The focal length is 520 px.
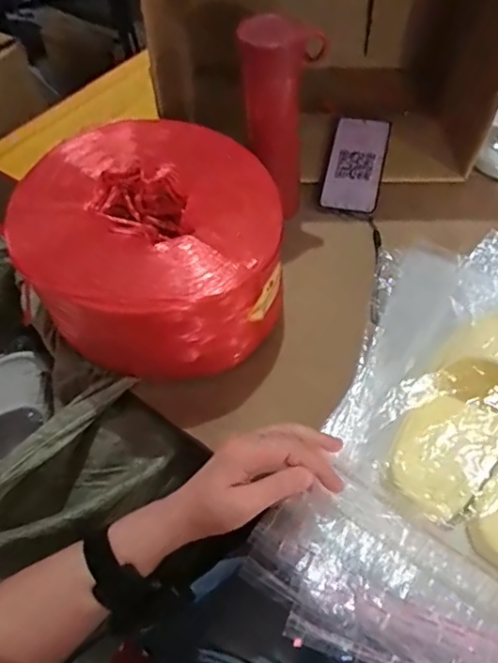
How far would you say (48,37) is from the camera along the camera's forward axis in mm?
2304

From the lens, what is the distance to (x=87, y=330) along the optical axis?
0.616 meters

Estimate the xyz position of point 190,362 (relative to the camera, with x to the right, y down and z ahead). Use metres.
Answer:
(-0.062, 0.034, 0.558)

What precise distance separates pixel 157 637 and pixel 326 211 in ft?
1.828

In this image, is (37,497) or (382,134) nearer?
(37,497)

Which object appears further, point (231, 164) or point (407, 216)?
point (407, 216)

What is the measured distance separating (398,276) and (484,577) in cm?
32.2

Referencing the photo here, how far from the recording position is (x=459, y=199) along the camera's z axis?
0.715 m

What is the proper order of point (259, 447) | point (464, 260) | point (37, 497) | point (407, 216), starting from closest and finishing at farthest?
point (259, 447) < point (37, 497) < point (464, 260) < point (407, 216)

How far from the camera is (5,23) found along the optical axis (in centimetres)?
218.0

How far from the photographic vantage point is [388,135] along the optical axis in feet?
2.496

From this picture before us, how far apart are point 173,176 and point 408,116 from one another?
39.8 centimetres

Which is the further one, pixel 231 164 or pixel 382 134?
pixel 382 134

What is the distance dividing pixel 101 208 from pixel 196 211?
0.104 m

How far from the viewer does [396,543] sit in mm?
424

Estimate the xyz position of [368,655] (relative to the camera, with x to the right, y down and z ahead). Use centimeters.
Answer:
(9.6, 25.9, 39.5)

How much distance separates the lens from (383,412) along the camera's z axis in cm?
47.0

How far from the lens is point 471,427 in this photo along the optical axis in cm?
42.6

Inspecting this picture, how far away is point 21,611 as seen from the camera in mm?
397

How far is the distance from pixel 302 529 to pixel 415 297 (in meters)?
0.286

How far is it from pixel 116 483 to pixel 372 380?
11.33 inches

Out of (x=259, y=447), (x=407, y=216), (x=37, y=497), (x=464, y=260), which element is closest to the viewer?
(x=259, y=447)

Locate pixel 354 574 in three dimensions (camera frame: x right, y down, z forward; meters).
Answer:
(0.087, 0.199, 0.411)
